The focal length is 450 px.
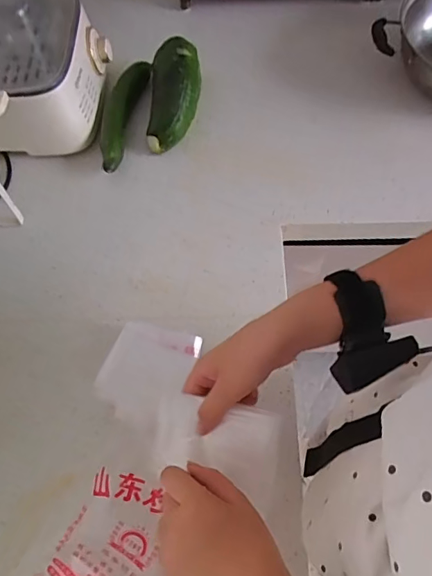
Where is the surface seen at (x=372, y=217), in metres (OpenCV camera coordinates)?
(0.215, -0.097, 0.642)

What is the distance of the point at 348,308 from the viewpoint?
0.380 meters

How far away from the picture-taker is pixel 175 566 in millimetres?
299

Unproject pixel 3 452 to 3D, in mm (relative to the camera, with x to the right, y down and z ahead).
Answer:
(-244, 190, 507)

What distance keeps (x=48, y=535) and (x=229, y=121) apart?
2.032ft

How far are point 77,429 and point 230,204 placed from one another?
36.3 cm

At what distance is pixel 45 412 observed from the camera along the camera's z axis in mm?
528

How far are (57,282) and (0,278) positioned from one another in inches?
3.04

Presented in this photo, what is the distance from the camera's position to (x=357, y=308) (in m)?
0.379

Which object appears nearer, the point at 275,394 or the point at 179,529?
the point at 179,529

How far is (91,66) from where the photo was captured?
0.699 m

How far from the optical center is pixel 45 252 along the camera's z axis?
0.625 meters

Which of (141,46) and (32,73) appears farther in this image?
(141,46)

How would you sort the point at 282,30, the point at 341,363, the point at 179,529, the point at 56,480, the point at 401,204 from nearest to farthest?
1. the point at 179,529
2. the point at 341,363
3. the point at 56,480
4. the point at 401,204
5. the point at 282,30

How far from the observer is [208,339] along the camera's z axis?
563 mm

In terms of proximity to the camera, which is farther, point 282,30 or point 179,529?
point 282,30

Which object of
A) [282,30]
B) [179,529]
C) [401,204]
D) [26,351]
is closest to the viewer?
[179,529]

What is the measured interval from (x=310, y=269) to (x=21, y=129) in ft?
2.716

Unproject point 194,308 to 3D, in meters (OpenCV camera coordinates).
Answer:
(-0.028, 0.027, 0.586)

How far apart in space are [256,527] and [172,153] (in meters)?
0.526

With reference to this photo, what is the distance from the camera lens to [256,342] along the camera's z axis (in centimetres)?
38.8

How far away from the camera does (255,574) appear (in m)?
0.302

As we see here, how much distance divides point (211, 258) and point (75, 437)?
0.283 meters
